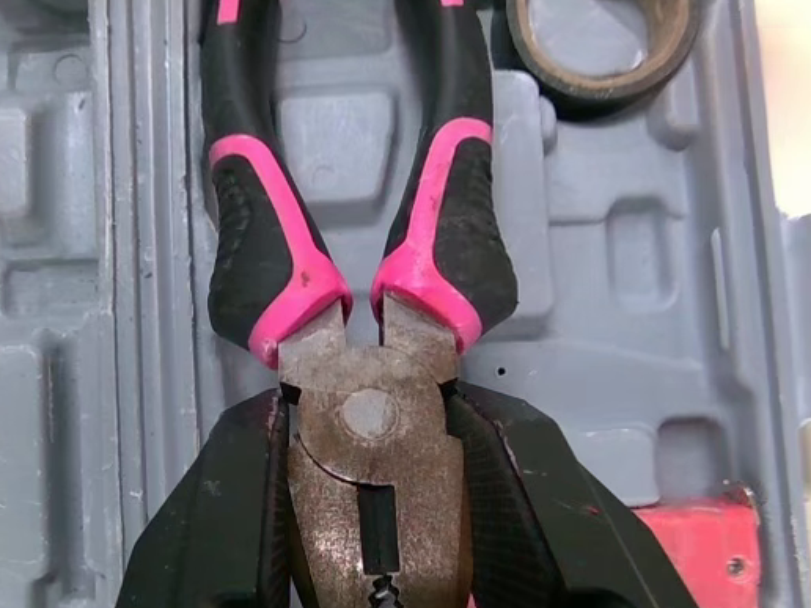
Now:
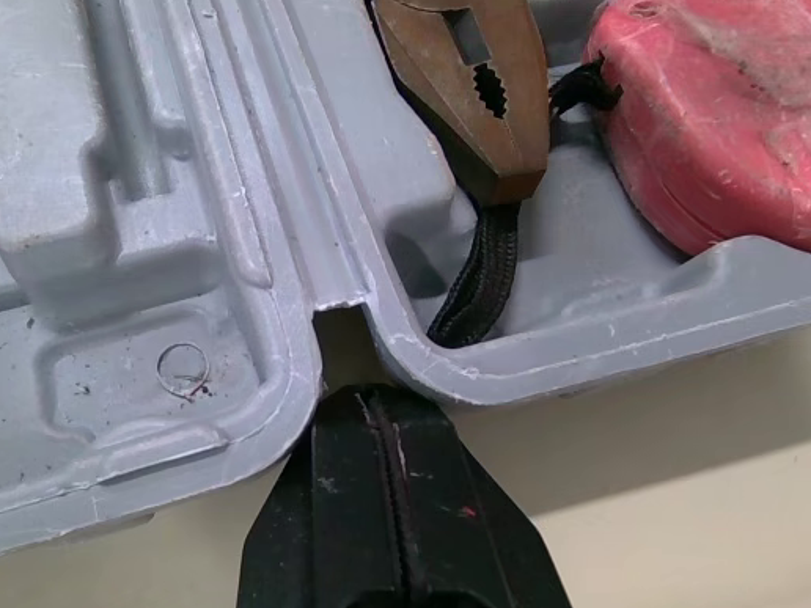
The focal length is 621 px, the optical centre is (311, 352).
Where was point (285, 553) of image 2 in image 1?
on the gripper
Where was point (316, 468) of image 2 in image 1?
on the gripper
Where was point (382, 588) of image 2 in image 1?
on the gripper
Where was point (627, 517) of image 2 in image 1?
out of view
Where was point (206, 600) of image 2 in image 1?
out of view
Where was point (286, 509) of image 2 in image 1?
on the gripper
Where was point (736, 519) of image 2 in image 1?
out of view
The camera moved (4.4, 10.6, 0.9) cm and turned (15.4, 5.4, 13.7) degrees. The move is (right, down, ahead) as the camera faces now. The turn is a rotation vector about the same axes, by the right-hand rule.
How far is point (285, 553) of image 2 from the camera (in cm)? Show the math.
In image 1: it moves with the camera, so can't triangulate
Depth: about 6.3 cm
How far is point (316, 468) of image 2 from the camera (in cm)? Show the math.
In image 1: it moves with the camera, so can't triangulate
Depth: about 7.2 cm
